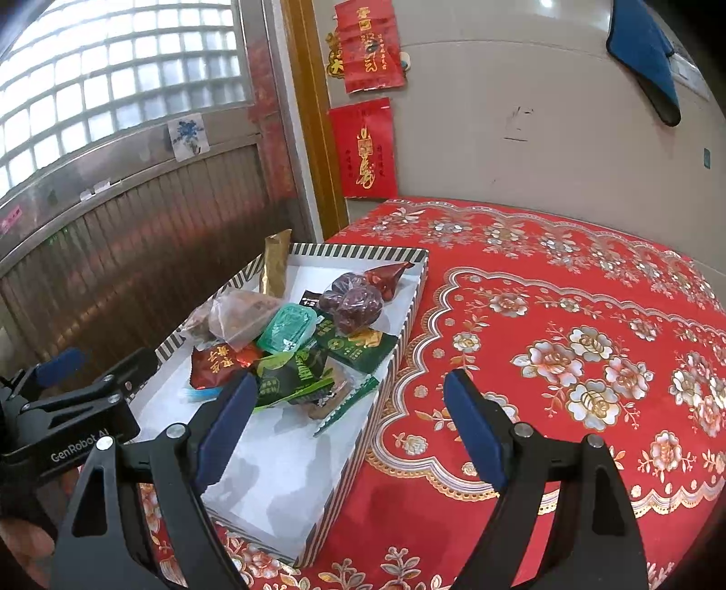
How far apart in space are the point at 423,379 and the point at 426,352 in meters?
0.031

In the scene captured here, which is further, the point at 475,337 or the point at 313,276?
the point at 313,276

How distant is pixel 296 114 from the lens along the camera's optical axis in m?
0.574

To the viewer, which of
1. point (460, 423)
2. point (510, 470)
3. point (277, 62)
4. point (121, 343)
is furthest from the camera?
point (277, 62)

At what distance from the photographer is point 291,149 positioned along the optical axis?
2.029 ft

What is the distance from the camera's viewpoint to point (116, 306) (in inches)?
14.24

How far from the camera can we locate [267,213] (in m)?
0.620

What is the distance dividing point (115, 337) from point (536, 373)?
59.9 centimetres

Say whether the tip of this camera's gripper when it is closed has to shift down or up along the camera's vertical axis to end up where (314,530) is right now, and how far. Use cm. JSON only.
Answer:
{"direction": "down", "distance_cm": 8.1}

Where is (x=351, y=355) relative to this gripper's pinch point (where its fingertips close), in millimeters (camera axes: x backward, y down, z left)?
(-104, 13, -2)

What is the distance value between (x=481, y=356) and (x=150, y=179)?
545 millimetres

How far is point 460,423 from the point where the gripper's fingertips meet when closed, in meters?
0.058

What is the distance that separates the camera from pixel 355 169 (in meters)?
0.683

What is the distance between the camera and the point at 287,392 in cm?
17.0

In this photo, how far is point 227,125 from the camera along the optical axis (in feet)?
1.493

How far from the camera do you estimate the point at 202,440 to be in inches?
2.53

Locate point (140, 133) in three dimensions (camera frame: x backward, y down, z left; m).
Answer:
(-0.314, -0.278, 0.352)

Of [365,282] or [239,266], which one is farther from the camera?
[239,266]

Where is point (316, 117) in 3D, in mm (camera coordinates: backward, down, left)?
(-605, -458, 80)

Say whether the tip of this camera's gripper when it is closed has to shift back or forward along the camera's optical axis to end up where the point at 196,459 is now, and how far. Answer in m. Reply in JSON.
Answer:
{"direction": "back", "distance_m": 0.071}

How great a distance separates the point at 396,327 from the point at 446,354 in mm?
59

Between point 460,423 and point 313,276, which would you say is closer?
point 460,423

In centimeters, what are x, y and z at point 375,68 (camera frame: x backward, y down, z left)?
(-49.5, -54.1, -6.5)

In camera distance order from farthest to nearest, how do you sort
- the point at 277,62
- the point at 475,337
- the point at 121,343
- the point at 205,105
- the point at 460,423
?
the point at 277,62, the point at 205,105, the point at 121,343, the point at 475,337, the point at 460,423

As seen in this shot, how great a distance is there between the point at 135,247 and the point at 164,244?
0.059 meters

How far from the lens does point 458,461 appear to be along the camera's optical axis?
15.4cm

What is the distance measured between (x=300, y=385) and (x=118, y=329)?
1.394 ft
